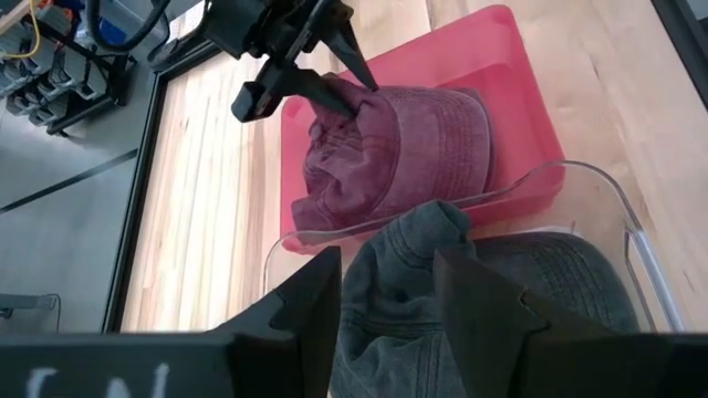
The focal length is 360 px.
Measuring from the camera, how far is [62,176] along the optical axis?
2853mm

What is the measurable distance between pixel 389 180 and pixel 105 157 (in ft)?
9.912

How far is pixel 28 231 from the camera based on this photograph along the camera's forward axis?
2.810 meters

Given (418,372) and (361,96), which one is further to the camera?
(361,96)

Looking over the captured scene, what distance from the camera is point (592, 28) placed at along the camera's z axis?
0.347 meters

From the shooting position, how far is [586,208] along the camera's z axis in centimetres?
29.7

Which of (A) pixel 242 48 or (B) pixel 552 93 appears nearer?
(A) pixel 242 48

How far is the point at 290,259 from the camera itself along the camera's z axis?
42.7cm

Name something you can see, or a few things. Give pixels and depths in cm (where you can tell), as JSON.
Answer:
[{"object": "grey hat", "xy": [520, 278]}, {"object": "red hat", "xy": [420, 145], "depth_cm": 30.7}]

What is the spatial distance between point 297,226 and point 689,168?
0.325 meters

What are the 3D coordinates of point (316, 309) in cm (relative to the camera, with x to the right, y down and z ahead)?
(-0.8, 2.1, 7.1)

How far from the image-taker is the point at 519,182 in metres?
0.295

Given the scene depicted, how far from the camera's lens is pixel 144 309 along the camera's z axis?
525 mm

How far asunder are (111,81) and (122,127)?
512 millimetres

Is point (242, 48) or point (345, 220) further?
point (345, 220)

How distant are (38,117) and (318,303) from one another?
12.965 feet

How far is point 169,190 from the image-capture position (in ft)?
1.955

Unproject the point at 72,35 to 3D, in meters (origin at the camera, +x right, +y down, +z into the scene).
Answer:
(-2.146, -1.260, 2.671)
